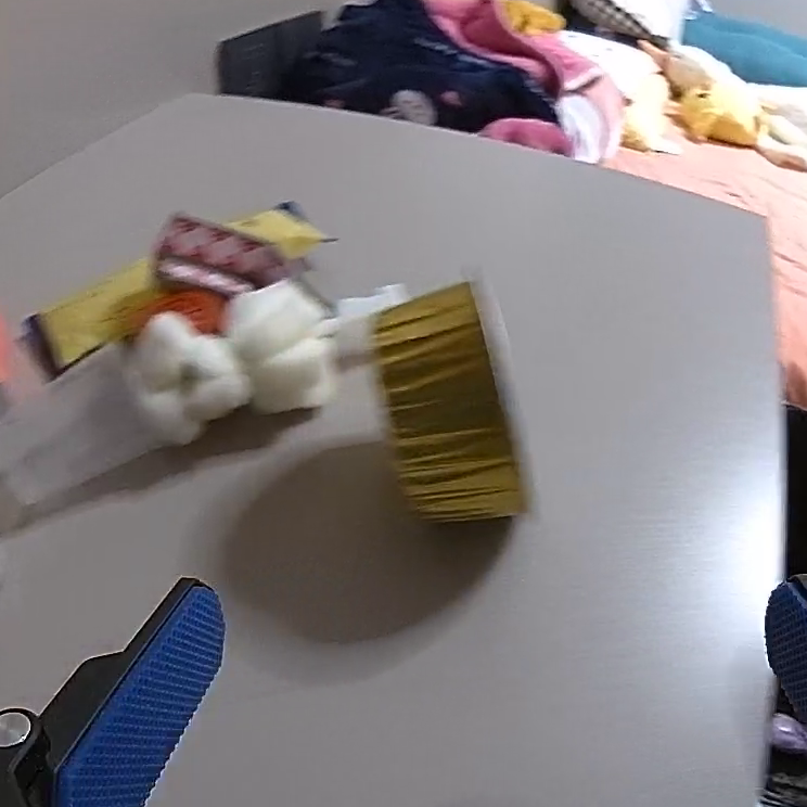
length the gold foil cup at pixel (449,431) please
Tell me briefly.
Around 6.4 cm, longest side.
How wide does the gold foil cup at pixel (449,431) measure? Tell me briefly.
About 3.2 cm, judging by the image.
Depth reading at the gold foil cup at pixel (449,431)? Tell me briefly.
About 17.5 cm from the camera.
